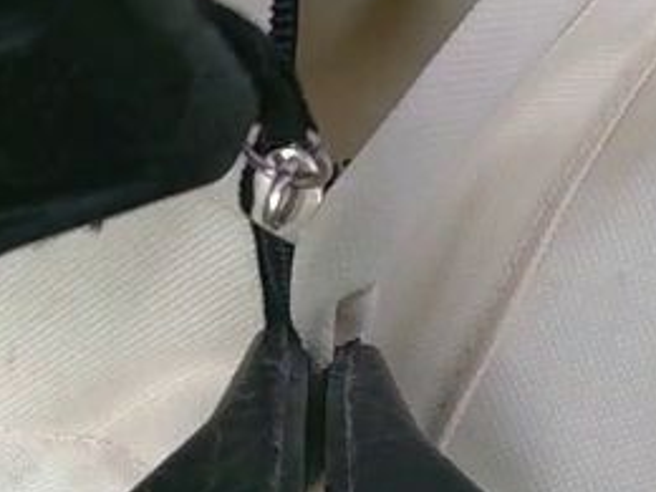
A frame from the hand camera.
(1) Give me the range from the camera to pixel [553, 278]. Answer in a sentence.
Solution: Pixel [553, 278] appears at a camera distance of 18 cm.
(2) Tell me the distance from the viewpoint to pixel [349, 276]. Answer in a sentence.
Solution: The estimated depth of pixel [349, 276] from the camera is 14 cm.
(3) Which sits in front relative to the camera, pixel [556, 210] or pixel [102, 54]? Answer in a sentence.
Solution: Of pixel [556, 210] and pixel [102, 54], the shallower in depth is pixel [102, 54].
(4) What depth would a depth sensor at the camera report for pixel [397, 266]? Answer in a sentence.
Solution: The estimated depth of pixel [397, 266] from the camera is 15 cm.
